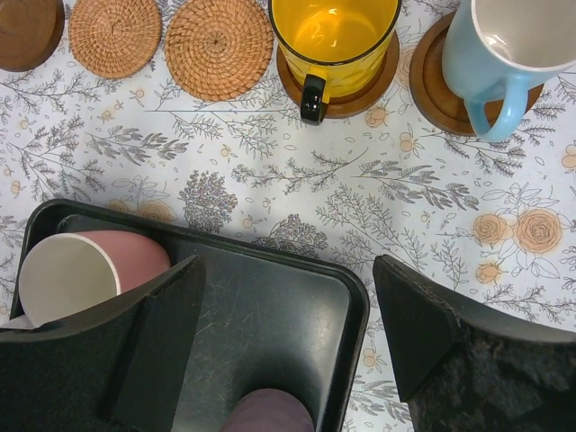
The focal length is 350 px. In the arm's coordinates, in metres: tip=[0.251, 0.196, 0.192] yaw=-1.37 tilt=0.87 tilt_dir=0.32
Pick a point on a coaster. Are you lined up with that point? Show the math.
Coaster: pixel (430, 85)
Spot straight below the gripper: (320, 238)
Error right in the image ≈ 0.097 m
Error up in the image ≈ 0.134 m
Image right, in the arm's axes = (cos(yaw), sin(yaw)) = (cos(-1.37), sin(-1.37)) = (0.199, -0.980)
Image up, in the arm's axes = (-sin(yaw), cos(yaw)) = (0.980, 0.199)
Move = error right × image right + error up × image up = 0.097 × (0.199, -0.980) + 0.134 × (0.980, 0.199) = (0.151, -0.068) m
Goal = tip + move = (0.251, 0.196) + (0.151, -0.068) = (0.402, 0.128) m
Distance to move = √(0.151² + (-0.068)²) = 0.166 m
Lined up (within 0.02 m)? 0.166 ≥ 0.02, so no
